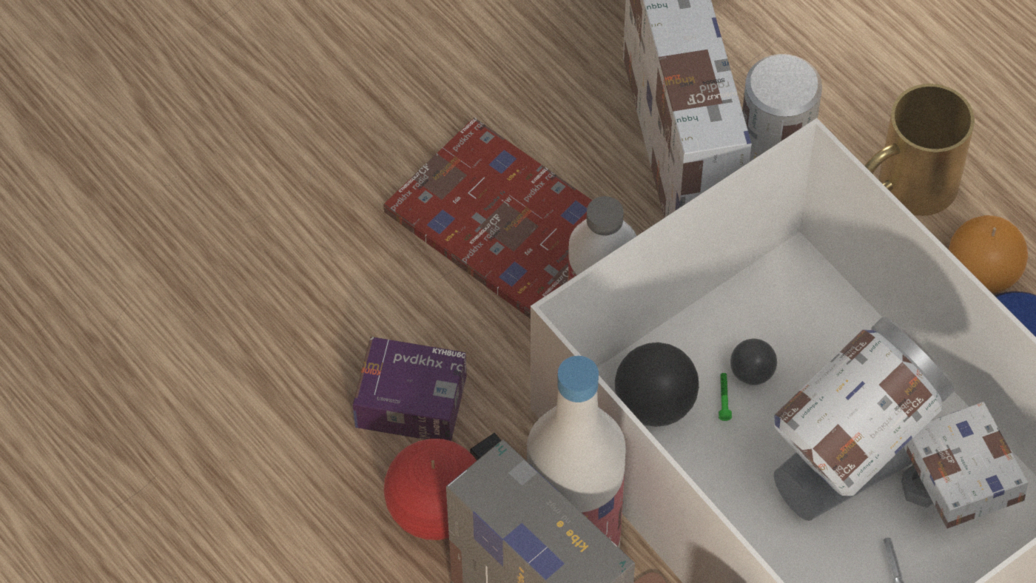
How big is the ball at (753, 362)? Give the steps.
Physical span ≈ 3.9 cm
Edge pixels: (753, 338), (753, 385)
Apparent span = 385 − 338 = 47 px
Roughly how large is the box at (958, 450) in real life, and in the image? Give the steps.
Physical span ≈ 8.7 cm
Edge pixels: (941, 417), (990, 512)
Apparent span = √((990 − 941)² + (512 − 417)²) = 107 px
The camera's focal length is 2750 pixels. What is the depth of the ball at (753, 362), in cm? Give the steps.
Distance from the camera = focal length × physical span / apparent span = 2750 × 3.9 / 47 = 228.2 cm
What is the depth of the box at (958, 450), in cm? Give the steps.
Distance from the camera = focal length × physical span / apparent span = 2750 × 8.7 / 107 = 223.6 cm
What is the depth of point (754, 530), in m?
2.276
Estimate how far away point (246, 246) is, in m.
2.427
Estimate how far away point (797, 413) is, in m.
2.168
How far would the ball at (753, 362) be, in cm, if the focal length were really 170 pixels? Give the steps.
Distance from the camera = focal length × physical span / apparent span = 170 × 3.9 / 47 = 14.1 cm
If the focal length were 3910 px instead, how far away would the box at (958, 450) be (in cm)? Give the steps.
Distance from the camera = focal length × physical span / apparent span = 3910 × 8.7 / 107 = 317.9 cm
